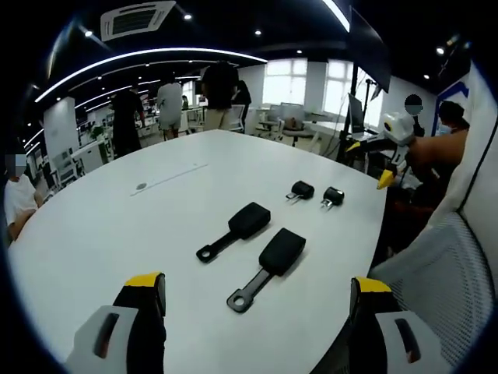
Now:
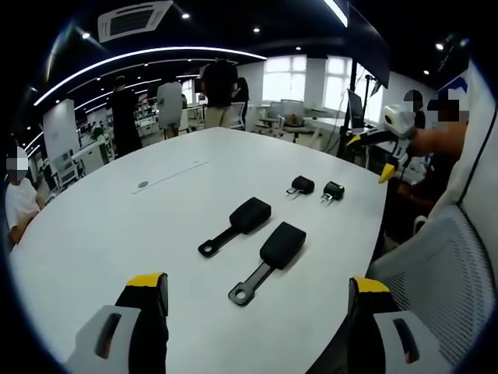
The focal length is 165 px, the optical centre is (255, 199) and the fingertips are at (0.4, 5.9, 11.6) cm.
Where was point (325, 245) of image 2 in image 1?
[324, 251]
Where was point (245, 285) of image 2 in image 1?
[244, 292]
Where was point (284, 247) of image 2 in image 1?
[284, 254]
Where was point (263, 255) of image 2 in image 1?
[262, 261]
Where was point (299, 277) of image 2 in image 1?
[298, 284]
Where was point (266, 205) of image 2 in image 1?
[265, 210]
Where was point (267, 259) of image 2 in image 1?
[266, 266]
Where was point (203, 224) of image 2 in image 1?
[201, 227]
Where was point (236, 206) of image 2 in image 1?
[235, 211]
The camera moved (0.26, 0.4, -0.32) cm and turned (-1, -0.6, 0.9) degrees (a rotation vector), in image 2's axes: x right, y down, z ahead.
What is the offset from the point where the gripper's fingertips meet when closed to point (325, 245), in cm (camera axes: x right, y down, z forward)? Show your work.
Match in image 1: (324, 251)
Lens distortion: small
Without the rotation = (324, 251) rotated by (1, 0.6, -0.9) degrees = (326, 247)
Shift in y = 247 − 245 = 2 px, too small to triangulate
Depth ≈ 28.2 cm
Right of the camera ≈ 13.1 cm
Down from the camera ≈ 8.6 cm
Offset = (right, down, depth) − fingertips = (13.1, 8.6, 28.2) − (0.4, 5.9, 11.6) = (12.7, 2.7, 16.6) cm
Would the fingertips close on that exact spot? no
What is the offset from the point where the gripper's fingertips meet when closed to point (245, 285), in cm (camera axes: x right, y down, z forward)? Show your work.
Match in image 1: (244, 292)
Lens distortion: too large to triangulate
Depth ≈ 21.4 cm
Right of the camera ≈ -1.5 cm
Down from the camera ≈ 12.4 cm
Offset = (right, down, depth) − fingertips = (-1.5, 12.4, 21.4) − (0.4, 5.9, 11.6) = (-1.9, 6.5, 9.8) cm
Would the fingertips close on that exact spot? no
